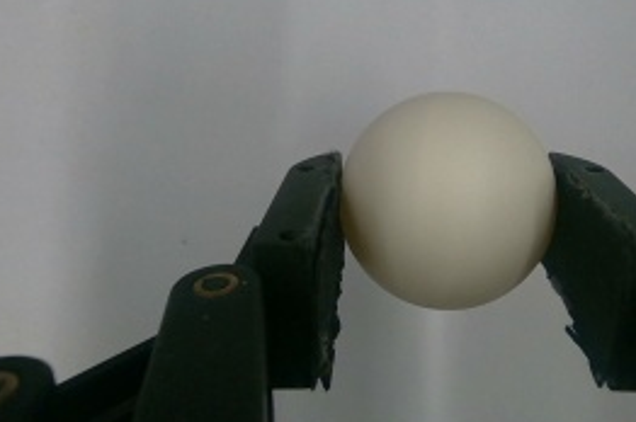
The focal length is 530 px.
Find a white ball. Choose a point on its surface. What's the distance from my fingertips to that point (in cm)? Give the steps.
Where the fingertips would meet: at (443, 197), depth ≈ 11.4 cm
White ball: at (445, 180), depth ≈ 7.6 cm
Ahead = object depth − fingertip depth = 7.6 − 11.4 = -3.8 cm
Right of the fingertips ≈ -0.3 cm
Down from the fingertips ≈ -0.5 cm
Total distance = √(ahead² + right² + down²) = √((-3.8)² + (-0.3)² + (-0.5)²) = 3.8 cm
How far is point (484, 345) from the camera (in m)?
0.172
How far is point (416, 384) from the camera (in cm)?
17.3
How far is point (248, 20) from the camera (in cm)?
18.5
